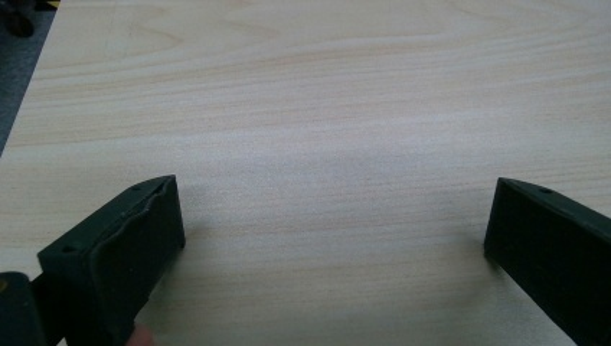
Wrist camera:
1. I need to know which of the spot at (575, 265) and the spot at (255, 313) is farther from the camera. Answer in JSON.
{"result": "spot at (255, 313)"}
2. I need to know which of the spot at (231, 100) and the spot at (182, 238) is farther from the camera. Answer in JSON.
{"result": "spot at (231, 100)"}
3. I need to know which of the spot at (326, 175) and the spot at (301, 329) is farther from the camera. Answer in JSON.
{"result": "spot at (326, 175)"}
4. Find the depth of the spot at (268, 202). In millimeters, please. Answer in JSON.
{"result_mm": 103}
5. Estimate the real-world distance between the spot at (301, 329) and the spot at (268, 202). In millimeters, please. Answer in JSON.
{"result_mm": 39}
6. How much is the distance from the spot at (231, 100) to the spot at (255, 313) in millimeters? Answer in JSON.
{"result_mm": 77}
